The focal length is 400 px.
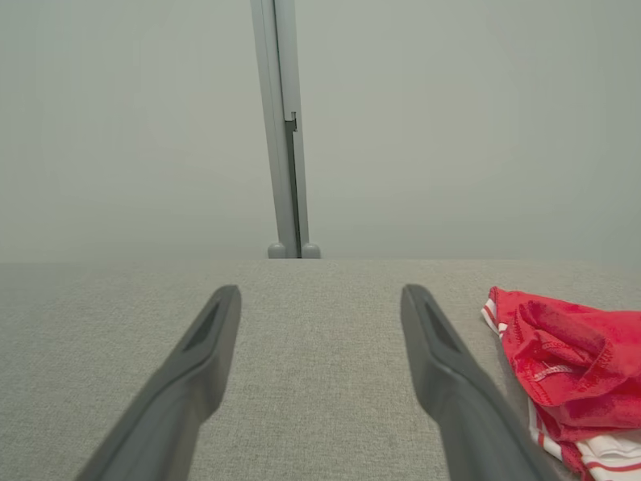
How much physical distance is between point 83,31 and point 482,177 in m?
0.778

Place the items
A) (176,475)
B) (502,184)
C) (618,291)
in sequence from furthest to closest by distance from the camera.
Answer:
(502,184), (618,291), (176,475)

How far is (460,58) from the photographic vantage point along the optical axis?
2.224 feet

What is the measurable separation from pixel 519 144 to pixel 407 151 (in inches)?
7.76

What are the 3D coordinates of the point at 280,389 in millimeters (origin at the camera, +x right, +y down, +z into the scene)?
(-30, 111, 292)

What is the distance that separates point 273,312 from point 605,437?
10.71 inches

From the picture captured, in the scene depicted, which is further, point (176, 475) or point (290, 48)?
point (290, 48)

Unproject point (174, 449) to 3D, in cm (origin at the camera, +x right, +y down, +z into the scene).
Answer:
(-2.4, 3.4, 6.2)

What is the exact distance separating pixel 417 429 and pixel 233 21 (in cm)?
69.6

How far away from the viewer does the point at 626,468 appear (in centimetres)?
22.1

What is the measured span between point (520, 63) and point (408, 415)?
63.7 cm

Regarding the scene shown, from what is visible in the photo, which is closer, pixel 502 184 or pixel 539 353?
pixel 539 353

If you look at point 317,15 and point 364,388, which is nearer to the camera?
point 364,388

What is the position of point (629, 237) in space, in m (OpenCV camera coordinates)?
(0.602, -0.006, 0.778)

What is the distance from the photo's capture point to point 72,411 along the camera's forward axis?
0.280 meters

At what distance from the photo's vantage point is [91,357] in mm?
334

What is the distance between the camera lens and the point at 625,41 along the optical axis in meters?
0.641

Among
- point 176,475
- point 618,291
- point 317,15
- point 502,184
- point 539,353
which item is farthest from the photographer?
point 502,184

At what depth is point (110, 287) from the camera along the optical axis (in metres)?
0.455

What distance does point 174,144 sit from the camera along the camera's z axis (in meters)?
0.794

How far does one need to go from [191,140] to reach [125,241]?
0.298 metres

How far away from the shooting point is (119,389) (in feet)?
0.979

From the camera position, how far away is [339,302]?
0.404 m
